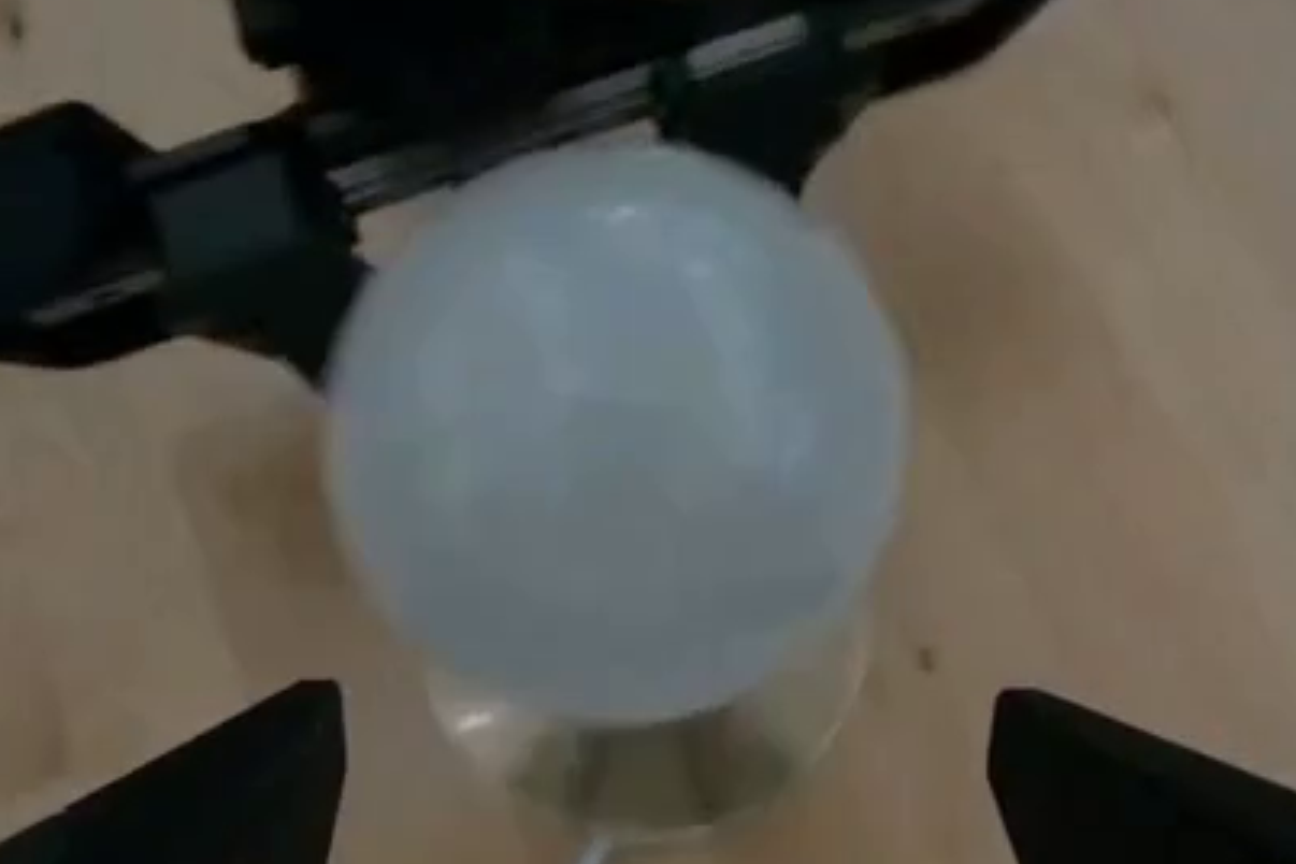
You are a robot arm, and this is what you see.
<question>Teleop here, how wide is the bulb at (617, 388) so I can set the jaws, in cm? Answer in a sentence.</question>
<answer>The bulb at (617, 388) has a width of 5.9 centimetres.</answer>
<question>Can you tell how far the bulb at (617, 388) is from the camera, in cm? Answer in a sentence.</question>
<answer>The bulb at (617, 388) lies at roughly 10.1 centimetres from the camera.</answer>
